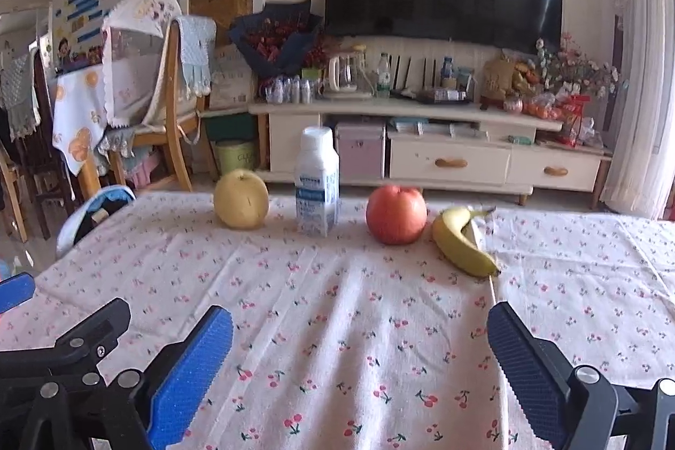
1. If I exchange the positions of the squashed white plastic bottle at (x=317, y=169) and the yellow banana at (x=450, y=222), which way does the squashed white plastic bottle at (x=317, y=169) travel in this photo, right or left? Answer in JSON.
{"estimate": "right"}
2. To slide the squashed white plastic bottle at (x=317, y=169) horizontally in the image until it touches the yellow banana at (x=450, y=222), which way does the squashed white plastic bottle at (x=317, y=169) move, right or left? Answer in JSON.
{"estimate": "right"}
